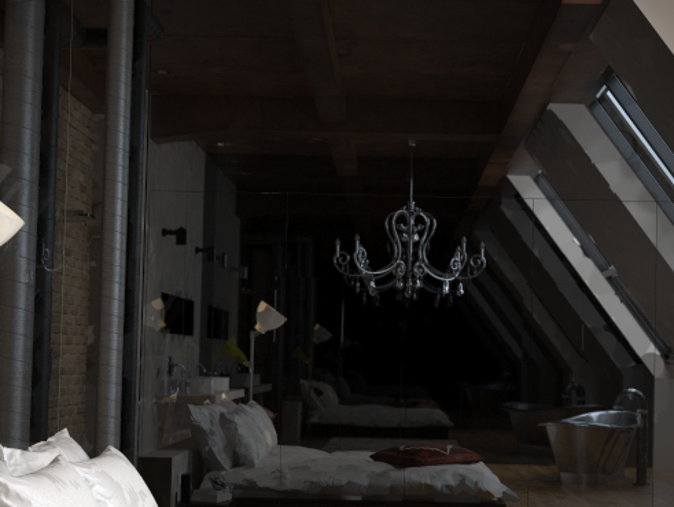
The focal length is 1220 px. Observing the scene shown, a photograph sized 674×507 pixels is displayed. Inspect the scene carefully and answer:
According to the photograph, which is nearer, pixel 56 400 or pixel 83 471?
pixel 83 471

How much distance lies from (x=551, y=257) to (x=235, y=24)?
212cm

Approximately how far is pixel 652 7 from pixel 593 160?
33.3 inches

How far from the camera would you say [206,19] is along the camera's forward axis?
6.70m

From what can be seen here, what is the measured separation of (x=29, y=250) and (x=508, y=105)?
2737 millimetres

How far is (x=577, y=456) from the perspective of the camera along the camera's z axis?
6.40 metres

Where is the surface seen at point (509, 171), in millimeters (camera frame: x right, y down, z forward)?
(931, -442, 6544)

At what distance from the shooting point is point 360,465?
6448 mm

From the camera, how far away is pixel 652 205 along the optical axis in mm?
6493

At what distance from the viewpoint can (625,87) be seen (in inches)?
258

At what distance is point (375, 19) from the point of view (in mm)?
6651

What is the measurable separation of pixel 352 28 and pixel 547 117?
116cm

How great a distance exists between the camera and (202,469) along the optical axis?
6489 mm

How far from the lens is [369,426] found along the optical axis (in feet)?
21.2

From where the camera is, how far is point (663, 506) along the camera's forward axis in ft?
20.8

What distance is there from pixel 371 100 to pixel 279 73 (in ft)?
1.71

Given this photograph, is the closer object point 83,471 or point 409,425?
point 83,471

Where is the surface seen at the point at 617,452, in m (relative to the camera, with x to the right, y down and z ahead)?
(1.49, 1.06, 6.39)

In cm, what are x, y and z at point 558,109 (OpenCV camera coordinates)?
(119, -78, 656)

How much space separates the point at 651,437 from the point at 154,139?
311 centimetres

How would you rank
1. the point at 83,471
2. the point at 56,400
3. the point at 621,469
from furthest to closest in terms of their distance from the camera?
1. the point at 621,469
2. the point at 56,400
3. the point at 83,471

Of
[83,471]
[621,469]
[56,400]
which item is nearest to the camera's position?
[83,471]

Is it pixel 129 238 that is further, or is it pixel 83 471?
pixel 129 238
